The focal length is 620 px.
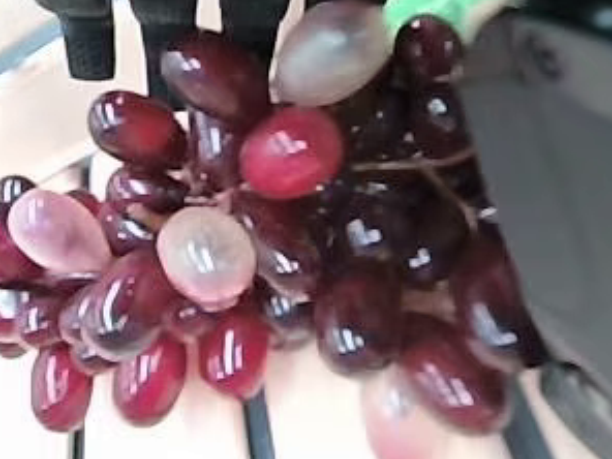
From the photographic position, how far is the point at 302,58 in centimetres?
11.9

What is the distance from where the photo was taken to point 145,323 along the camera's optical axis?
13.5cm

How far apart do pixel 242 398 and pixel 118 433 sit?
0.166 feet

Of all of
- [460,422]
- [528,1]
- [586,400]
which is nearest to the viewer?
[528,1]

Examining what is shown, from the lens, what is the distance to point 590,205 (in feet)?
0.22

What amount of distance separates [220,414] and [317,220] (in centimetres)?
6.5

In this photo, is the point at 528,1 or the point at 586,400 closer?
the point at 528,1

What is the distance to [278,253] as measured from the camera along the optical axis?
0.434 ft

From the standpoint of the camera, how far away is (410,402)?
0.427 ft

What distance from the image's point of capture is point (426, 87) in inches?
5.04

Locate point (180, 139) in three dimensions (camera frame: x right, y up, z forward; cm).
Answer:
(-2.8, 2.1, 14.2)

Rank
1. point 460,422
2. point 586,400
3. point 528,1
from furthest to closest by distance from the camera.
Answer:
point 460,422 → point 586,400 → point 528,1

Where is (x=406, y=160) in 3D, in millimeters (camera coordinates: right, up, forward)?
(21, 15, 134)

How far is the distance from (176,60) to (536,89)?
7.6 cm

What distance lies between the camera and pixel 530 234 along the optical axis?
7.6 centimetres

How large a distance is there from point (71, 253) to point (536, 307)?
104 millimetres

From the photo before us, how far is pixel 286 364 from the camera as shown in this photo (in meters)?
0.17

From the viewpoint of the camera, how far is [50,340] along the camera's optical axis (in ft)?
0.51

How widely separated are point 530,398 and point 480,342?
28 millimetres

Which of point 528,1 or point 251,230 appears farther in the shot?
point 251,230

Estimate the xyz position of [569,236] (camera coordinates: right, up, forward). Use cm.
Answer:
(2.7, 0.0, 7.1)

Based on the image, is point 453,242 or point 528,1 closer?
point 528,1

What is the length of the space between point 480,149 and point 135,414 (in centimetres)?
11.5
